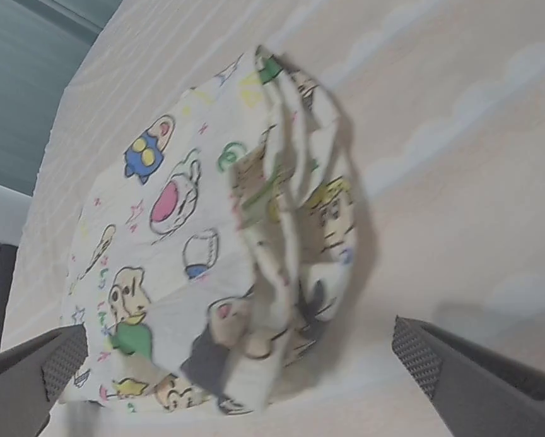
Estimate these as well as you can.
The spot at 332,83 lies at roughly 187 mm from the camera.
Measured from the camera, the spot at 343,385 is 136 mm away.
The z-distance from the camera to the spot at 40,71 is 1339 mm.
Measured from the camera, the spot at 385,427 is 119 mm away.
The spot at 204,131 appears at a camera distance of 203 mm.
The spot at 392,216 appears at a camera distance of 143 mm.
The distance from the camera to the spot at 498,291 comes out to 107 mm.
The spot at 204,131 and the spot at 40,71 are 1776 mm apart.
